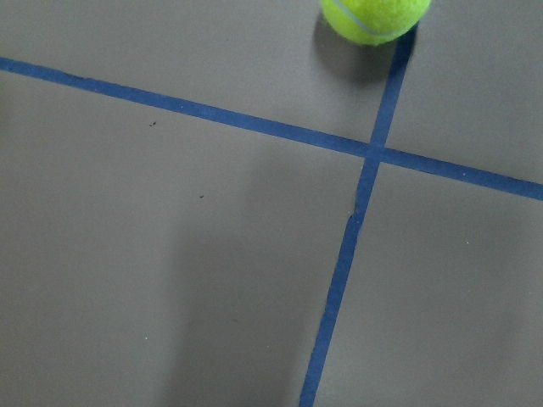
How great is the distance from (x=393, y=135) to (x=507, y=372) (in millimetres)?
171

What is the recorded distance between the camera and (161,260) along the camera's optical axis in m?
0.288

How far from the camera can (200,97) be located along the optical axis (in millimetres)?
284

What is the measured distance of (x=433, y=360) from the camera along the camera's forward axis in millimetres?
260

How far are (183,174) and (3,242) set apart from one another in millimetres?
158

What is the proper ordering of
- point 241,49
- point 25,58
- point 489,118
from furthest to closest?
point 25,58 → point 241,49 → point 489,118

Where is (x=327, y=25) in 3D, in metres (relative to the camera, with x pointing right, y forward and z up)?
(0.038, 0.271, 0.122)

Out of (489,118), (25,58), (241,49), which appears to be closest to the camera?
(489,118)

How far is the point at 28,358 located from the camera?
30.5cm

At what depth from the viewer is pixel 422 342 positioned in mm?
261

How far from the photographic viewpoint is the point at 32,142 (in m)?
0.304

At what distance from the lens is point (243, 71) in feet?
0.917

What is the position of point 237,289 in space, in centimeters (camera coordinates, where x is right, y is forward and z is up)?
(-2.5, 28.0, -6.2)

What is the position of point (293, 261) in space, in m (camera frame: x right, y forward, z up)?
(0.015, 0.274, -0.042)

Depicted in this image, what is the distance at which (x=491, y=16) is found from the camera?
25.4cm

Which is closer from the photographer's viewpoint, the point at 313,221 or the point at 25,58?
the point at 313,221

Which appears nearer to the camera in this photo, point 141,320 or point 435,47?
point 435,47

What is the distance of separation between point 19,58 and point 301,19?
0.222m

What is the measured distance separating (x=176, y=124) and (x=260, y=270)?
122 millimetres

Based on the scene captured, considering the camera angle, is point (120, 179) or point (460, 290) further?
point (120, 179)

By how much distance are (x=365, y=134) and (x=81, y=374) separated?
275 mm

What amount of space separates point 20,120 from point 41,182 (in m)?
0.052

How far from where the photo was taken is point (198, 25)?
285 mm
